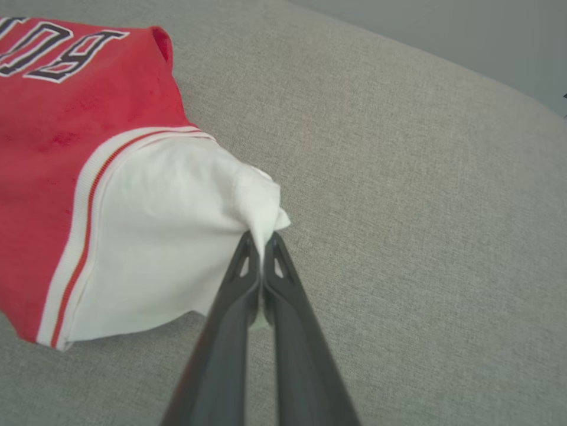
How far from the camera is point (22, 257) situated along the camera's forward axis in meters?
0.132

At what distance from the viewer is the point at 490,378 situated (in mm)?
204

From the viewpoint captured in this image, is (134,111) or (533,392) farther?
(533,392)

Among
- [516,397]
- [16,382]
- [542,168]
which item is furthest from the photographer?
[542,168]

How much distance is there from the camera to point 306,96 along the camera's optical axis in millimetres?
263

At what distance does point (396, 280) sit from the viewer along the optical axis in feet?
0.700

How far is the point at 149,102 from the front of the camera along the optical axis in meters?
0.182

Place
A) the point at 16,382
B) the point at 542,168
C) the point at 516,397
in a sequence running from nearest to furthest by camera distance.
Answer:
the point at 16,382 → the point at 516,397 → the point at 542,168

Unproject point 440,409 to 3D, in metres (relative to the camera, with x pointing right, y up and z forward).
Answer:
(0.098, -0.123, 0.189)

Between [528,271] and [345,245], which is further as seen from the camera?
[528,271]

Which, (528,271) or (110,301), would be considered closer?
(110,301)

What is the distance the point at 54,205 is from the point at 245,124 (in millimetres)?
149

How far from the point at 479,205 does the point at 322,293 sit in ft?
0.530

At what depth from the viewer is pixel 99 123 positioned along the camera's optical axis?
0.511ft

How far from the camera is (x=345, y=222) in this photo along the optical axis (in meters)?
0.221

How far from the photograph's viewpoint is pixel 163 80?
0.193 metres

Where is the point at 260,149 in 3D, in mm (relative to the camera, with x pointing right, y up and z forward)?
(-18, 50, 228)

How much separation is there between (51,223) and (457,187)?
0.964ft

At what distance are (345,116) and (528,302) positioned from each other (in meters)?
0.202

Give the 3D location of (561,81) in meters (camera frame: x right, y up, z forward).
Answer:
(0.458, 0.217, 0.505)

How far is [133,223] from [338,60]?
10.43 inches

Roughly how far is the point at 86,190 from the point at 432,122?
0.960 ft

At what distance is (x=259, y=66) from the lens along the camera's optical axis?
0.872 ft
